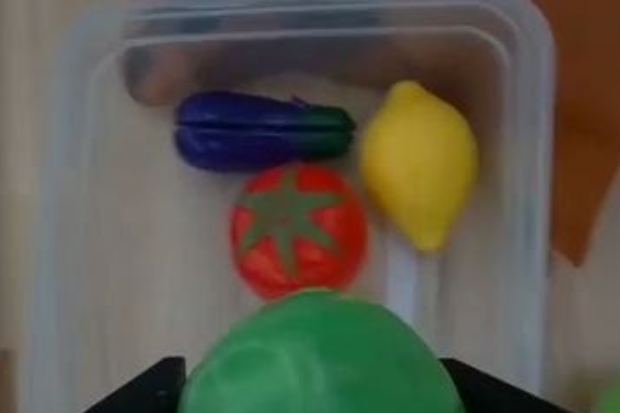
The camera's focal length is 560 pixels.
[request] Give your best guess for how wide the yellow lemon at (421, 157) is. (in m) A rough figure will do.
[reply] Looks like 0.05 metres.
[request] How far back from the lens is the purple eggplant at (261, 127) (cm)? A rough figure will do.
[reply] 22 centimetres.
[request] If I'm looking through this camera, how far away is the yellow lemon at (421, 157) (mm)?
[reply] Roughly 199 millimetres.
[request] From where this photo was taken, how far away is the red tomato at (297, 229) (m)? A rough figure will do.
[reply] Close to 0.20 metres.
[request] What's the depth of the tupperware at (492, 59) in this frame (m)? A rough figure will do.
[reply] The depth is 0.18 metres.
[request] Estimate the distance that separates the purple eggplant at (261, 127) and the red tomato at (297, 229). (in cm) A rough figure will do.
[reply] They're about 5 centimetres apart.
